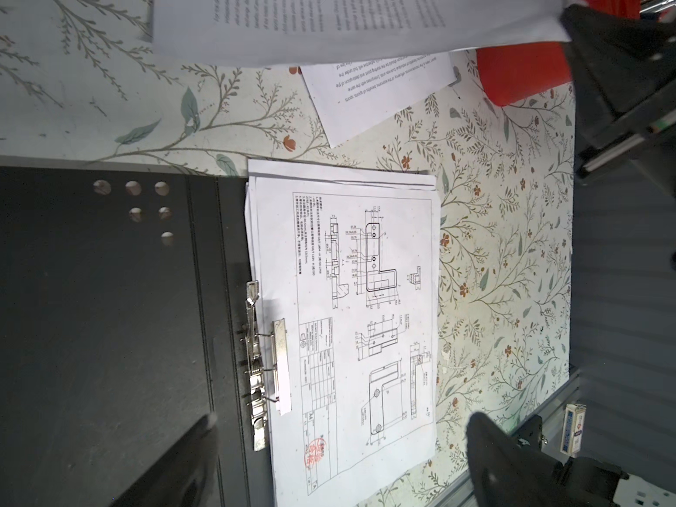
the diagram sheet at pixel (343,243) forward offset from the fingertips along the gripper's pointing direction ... 7.4 inches
